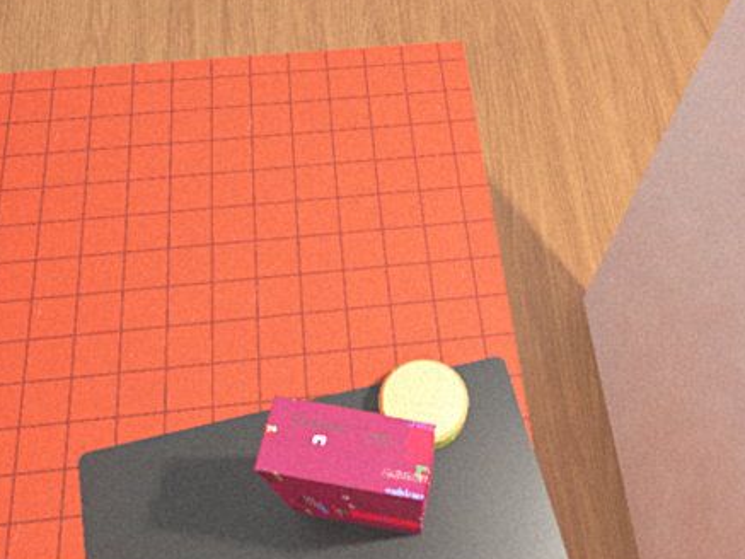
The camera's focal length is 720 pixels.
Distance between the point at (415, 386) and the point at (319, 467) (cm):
20
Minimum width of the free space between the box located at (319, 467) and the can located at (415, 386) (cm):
2
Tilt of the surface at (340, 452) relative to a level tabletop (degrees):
0
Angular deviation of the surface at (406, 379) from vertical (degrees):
89
